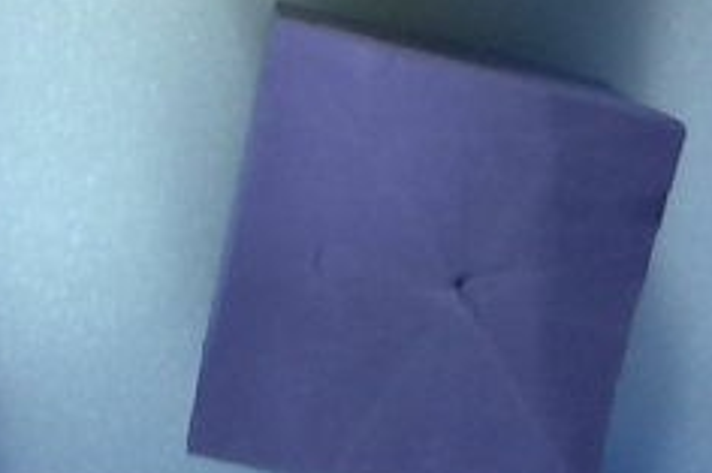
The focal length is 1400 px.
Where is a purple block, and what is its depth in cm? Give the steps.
Pixel: (451, 215)
Edge pixels: (232, 230), (628, 323)
Size in pixels = sqrt((628 - 232)^2 + (323 - 230)^2) = 407 px
Real size ≈ 5.6 cm
Distance = focal length * real size / size in pixels = 1400 * 5.6 / 407 = 19.3 cm
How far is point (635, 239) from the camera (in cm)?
19.2
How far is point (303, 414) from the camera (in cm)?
19.6
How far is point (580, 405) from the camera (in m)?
0.197
